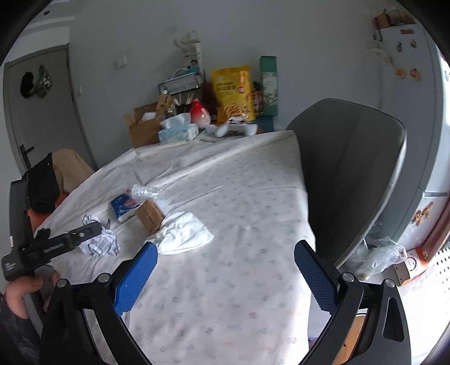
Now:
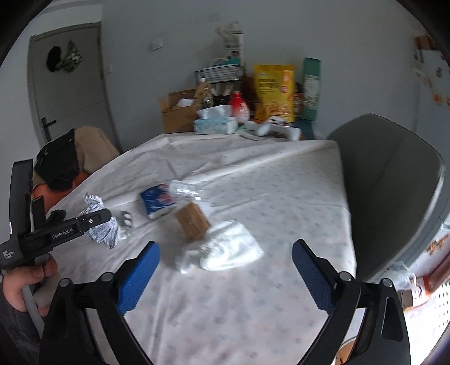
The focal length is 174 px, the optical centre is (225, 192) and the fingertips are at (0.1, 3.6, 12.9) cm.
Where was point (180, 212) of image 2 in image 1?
[139, 210]
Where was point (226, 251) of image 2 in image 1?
[178, 237]
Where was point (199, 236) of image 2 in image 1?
[156, 228]
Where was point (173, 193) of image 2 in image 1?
[135, 195]
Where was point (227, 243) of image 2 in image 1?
[179, 230]
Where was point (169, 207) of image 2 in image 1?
[134, 209]
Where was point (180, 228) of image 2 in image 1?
[142, 225]
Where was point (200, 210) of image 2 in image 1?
[156, 206]
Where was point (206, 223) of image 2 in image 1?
[162, 216]
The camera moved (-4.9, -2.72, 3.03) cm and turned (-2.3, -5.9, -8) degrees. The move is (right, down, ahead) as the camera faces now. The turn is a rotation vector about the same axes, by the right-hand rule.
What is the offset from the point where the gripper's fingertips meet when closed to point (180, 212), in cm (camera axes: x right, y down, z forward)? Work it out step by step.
Match in image 1: (139, 210)
Lens distortion: too large to triangulate
Estimated depth: about 23.2 cm
Right of the camera: about -6.1 cm
Down from the camera: about 2.8 cm
Offset = (right, down, depth) - fingertips = (-6.1, 2.8, 23.2) - (0.1, 3.6, 12.9) = (-6.2, -0.8, 10.3) cm
Between the fingers? no
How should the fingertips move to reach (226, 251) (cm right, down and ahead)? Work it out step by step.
Match in image 1: (178, 237)
Lens distortion: too large to triangulate
Estimated depth: about 20.1 cm
Right of the camera: about 0.2 cm
Down from the camera: about 7.1 cm
Offset = (right, down, depth) - fingertips = (0.2, 7.1, 20.1) - (0.1, 3.6, 12.9) = (0.1, 3.5, 7.2) cm
Between the fingers? no
